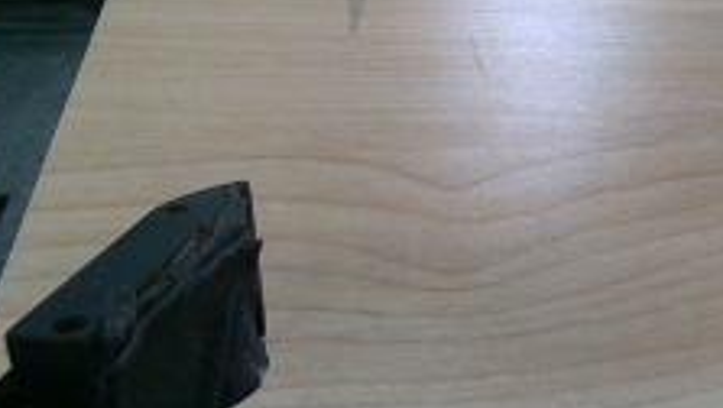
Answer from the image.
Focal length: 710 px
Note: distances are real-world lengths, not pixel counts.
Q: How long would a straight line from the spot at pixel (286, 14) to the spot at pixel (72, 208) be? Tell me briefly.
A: It's about 8.9 centimeters.
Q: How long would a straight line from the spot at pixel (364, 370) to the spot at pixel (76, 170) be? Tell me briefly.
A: It's about 8.5 centimeters.
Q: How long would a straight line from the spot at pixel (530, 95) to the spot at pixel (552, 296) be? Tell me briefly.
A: It's about 6.9 centimeters.
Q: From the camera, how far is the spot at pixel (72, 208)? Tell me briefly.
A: Close to 16.4 centimeters.
